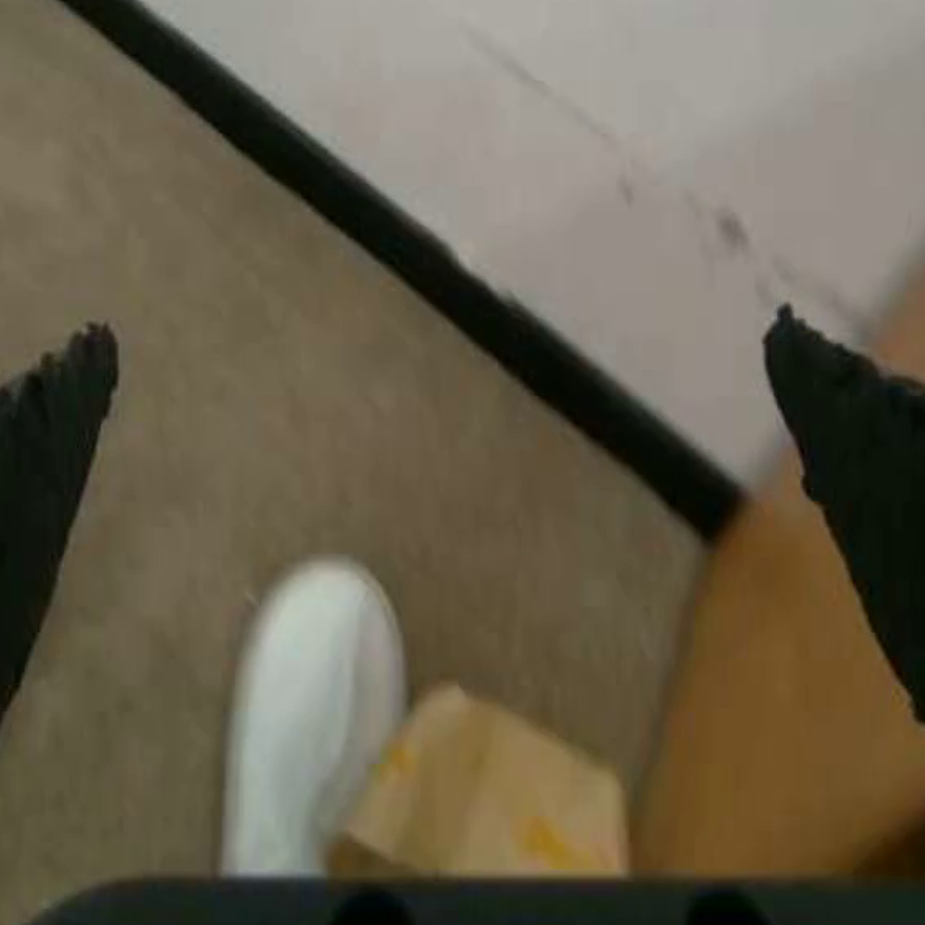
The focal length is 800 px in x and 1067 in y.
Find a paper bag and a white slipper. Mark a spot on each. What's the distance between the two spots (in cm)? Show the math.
Paper bag: pixel (475, 794), depth ≈ 45.8 cm
White slipper: pixel (322, 674), depth ≈ 53.0 cm
Gap across the image ≈ 9.8 cm
Depth gap = 53.0 - 45.8 = 7.2 cm
Distance = sqrt(gap across the image^2 + depth gap^2) = sqrt(9.8^2 + 7.2^2) = 12.2 cm
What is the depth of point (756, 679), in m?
0.47
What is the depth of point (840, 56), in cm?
49.8
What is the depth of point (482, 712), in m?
0.47
